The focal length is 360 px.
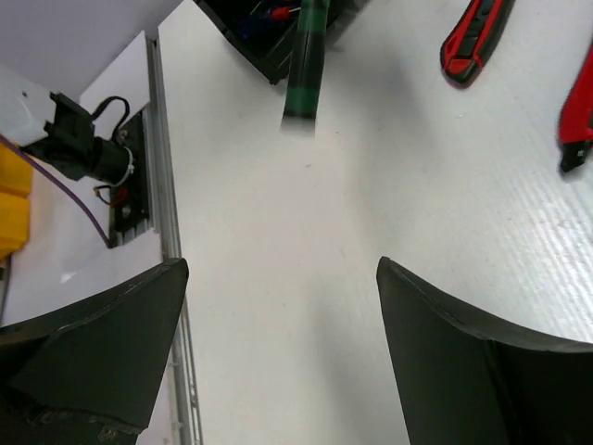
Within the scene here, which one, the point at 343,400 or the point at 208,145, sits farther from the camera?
the point at 208,145

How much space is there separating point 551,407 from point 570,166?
9.71 inches

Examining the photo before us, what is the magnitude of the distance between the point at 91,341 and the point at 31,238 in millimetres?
830

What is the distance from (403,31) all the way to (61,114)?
416 mm

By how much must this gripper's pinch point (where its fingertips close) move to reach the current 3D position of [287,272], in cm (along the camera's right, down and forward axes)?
(-0.3, 2.7, 21.4)

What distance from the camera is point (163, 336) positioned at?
125 millimetres

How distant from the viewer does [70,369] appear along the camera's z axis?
0.242 feet

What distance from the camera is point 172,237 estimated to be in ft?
1.575

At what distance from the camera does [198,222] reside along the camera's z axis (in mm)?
458

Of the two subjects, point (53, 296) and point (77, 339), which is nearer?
point (77, 339)

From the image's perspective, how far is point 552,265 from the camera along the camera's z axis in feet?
0.798

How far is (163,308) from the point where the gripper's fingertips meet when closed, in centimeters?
4.8

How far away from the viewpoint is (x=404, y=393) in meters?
0.115

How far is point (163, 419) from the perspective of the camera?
40.0 centimetres

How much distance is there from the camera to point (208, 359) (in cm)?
39.3

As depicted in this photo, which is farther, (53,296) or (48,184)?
(48,184)

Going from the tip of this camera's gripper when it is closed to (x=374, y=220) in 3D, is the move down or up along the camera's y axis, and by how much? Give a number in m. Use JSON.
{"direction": "up", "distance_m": 0.024}

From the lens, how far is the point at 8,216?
2.404 ft

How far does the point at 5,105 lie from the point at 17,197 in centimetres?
46.4

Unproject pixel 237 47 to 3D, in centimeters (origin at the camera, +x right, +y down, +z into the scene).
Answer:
(-6.5, -19.7, 39.4)

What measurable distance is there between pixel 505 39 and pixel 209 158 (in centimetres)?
34.6

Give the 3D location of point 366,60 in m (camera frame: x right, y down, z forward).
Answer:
(0.072, -0.173, 0.374)

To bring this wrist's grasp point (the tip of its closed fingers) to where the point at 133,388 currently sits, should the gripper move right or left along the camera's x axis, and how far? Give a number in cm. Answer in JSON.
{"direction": "left", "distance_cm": 4.0}

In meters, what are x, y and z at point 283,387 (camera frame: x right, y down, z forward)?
(-0.012, 0.146, 0.333)

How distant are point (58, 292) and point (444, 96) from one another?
65.7 cm

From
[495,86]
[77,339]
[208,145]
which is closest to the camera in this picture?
[77,339]

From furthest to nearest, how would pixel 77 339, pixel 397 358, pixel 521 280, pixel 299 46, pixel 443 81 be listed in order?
pixel 443 81 > pixel 521 280 > pixel 299 46 > pixel 397 358 > pixel 77 339
